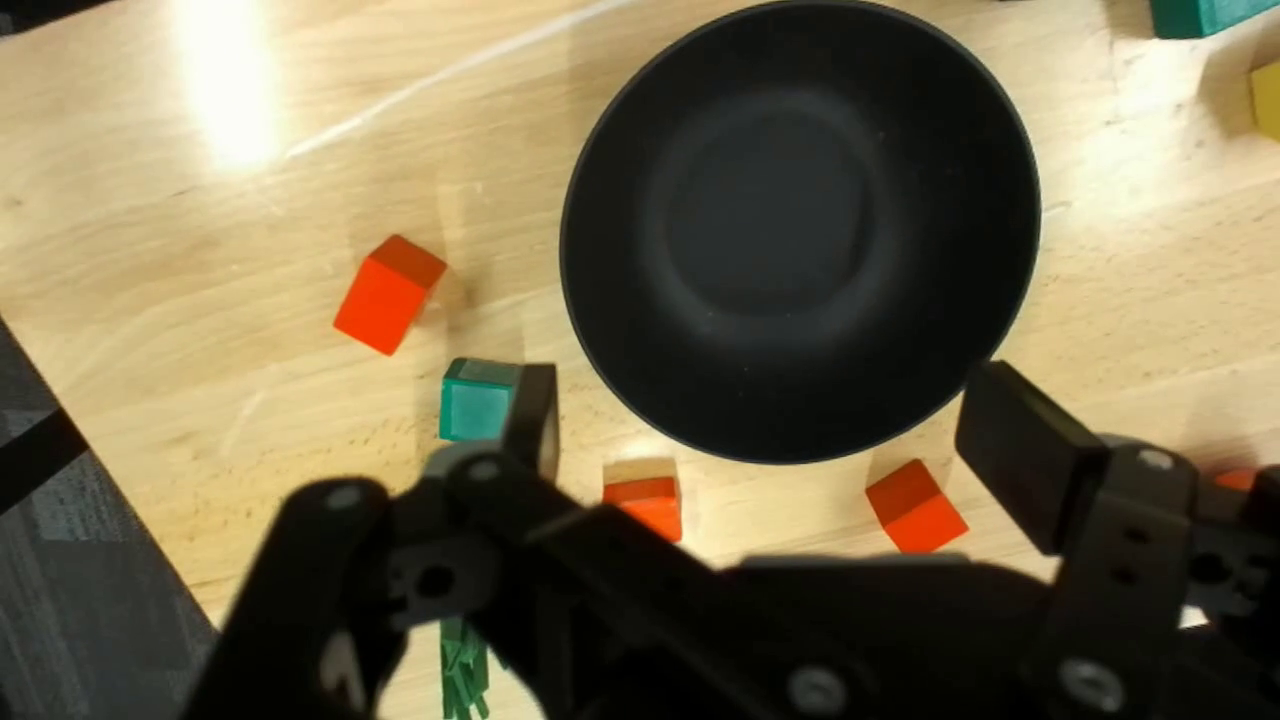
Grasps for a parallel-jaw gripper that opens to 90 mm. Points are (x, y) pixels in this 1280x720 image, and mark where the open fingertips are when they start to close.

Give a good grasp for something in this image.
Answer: [[842, 494], [975, 484]]

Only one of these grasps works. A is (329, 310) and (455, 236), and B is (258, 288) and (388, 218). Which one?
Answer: A

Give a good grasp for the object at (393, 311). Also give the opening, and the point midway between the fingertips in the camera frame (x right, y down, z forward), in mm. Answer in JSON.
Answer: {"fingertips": [[348, 257], [451, 314]], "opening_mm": 50, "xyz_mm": [-107, -34, 325]}

